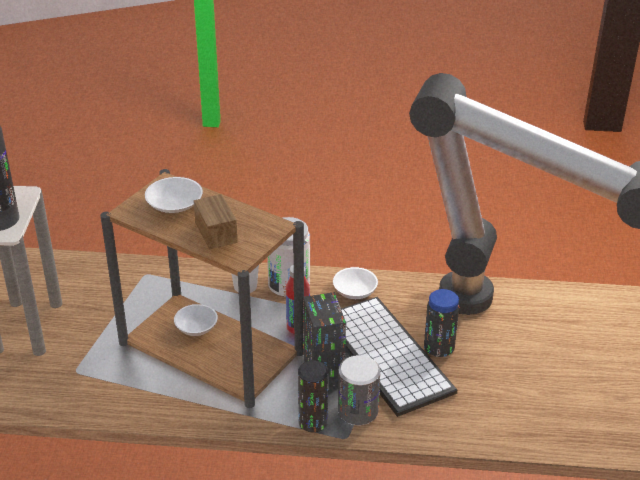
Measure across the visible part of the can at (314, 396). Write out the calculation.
True size ≈ 5.1 cm
Opposite edges: (298, 396), (327, 396)
Size in pixels = 327 − 298 = 29 px
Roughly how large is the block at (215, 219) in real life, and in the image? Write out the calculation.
True size ≈ 9.2 cm
Opposite edges: (210, 197), (221, 246)
Size in pixels = √((221 − 210)² + (246 − 197)²) = 50 px
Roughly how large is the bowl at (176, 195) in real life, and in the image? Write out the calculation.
True size ≈ 10.1 cm
Opposite edges: (145, 195), (201, 195)
Size in pixels = 201 − 145 = 56 px
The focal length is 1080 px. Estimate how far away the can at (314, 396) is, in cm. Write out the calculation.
Depth = focal length × true size / size in pixels = 1080 × 5.1 / 29 = 189.9 cm
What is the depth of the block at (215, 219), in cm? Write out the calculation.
Depth = focal length × true size / size in pixels = 1080 × 9.2 / 50 = 198.7 cm
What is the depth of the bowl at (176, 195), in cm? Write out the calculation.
Depth = focal length × true size / size in pixels = 1080 × 10.1 / 56 = 194.8 cm
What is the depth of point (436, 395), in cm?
199.5
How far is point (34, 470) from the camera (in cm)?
293.8
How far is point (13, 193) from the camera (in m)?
1.939
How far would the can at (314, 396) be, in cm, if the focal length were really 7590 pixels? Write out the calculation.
Depth = focal length × true size / size in pixels = 7590 × 5.1 / 29 = 1334.8 cm
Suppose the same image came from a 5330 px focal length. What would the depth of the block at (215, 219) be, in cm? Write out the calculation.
Depth = focal length × true size / size in pixels = 5330 × 9.2 / 50 = 980.7 cm
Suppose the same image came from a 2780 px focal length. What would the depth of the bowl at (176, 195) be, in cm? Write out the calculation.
Depth = focal length × true size / size in pixels = 2780 × 10.1 / 56 = 501.4 cm
